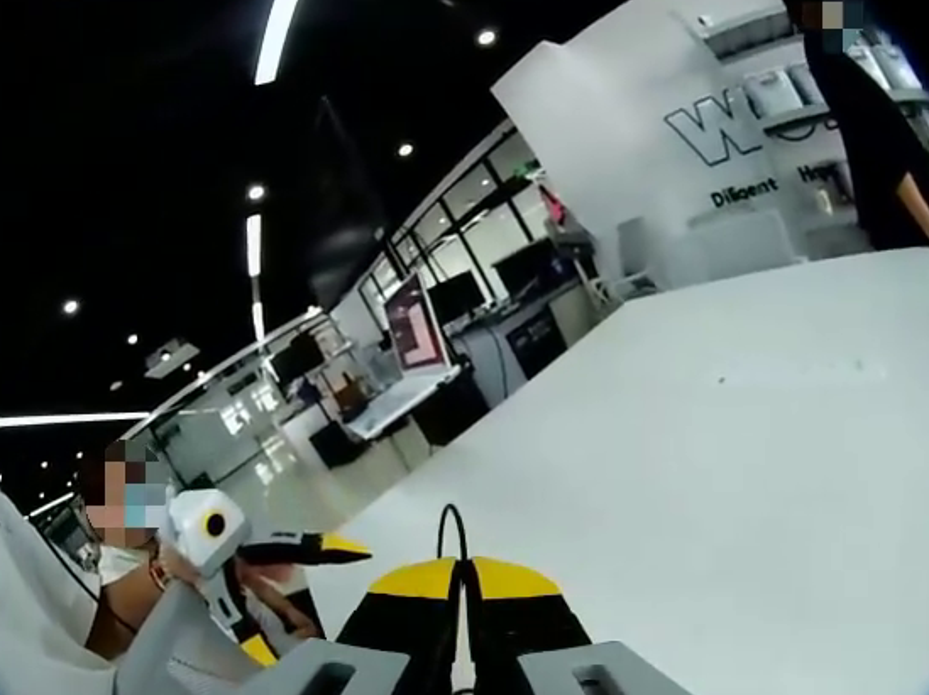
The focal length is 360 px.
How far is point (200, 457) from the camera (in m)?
4.26
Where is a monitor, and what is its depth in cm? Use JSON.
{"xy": [412, 320], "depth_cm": 87.5}
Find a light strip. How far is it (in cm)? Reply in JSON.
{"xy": [252, 218], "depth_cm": 226.0}
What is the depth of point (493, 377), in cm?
228.1
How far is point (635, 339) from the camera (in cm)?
75.0
